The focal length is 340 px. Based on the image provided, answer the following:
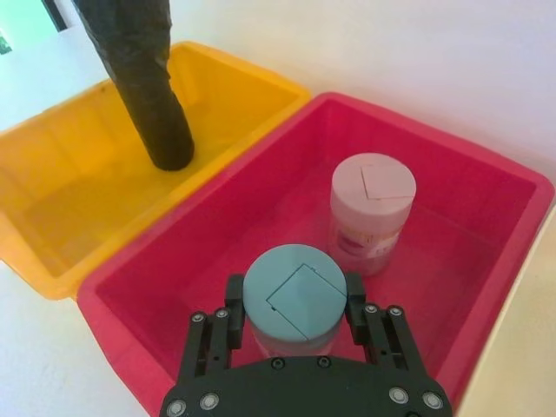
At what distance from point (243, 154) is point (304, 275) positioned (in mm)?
115

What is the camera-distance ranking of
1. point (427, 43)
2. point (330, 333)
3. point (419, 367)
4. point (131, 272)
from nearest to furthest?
point (419, 367) → point (330, 333) → point (131, 272) → point (427, 43)

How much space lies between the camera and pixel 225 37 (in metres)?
0.385

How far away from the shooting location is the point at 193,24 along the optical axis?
40.5cm

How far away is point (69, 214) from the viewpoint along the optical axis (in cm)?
30.5

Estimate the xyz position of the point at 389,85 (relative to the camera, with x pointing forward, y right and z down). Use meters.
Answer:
(0.296, 0.096, -0.106)

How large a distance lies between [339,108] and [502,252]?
6.34 inches

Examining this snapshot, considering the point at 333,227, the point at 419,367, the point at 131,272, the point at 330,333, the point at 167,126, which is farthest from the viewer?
the point at 167,126

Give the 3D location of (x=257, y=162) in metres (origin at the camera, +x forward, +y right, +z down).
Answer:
(0.248, -0.015, -0.032)

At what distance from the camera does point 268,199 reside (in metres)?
0.283

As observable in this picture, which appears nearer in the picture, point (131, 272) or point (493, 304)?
point (493, 304)

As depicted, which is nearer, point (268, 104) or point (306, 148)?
point (306, 148)

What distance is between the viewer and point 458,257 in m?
0.260

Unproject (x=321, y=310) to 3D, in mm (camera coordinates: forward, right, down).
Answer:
(154, 20, 46)

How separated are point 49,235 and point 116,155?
101 millimetres

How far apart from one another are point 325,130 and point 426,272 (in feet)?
0.468

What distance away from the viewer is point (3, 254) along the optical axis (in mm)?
204

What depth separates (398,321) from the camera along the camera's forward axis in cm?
14.1

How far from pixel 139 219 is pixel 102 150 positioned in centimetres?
16.6

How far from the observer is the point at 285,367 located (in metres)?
0.110

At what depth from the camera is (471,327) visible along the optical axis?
0.521 ft

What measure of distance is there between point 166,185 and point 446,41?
0.847ft

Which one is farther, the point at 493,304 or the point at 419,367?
the point at 493,304
